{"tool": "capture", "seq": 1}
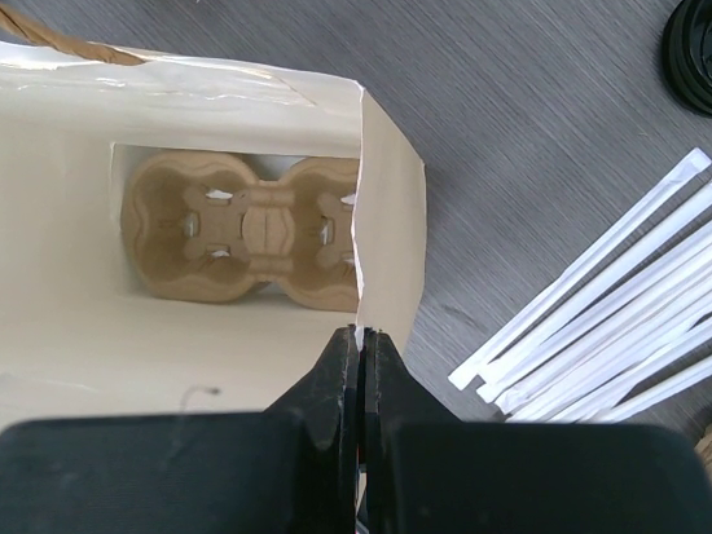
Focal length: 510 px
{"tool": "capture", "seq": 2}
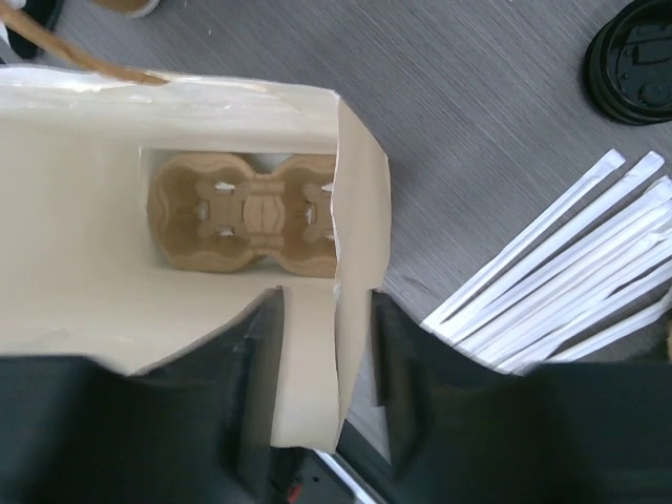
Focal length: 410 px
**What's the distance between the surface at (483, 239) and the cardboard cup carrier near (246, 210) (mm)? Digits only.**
216

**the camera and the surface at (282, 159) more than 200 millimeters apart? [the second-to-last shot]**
yes

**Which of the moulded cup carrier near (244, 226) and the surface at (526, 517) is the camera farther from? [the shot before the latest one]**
moulded cup carrier near (244, 226)

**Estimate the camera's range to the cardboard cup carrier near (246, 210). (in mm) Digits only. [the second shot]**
365

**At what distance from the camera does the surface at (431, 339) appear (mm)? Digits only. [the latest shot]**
97

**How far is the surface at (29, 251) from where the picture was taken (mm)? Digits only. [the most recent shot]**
250

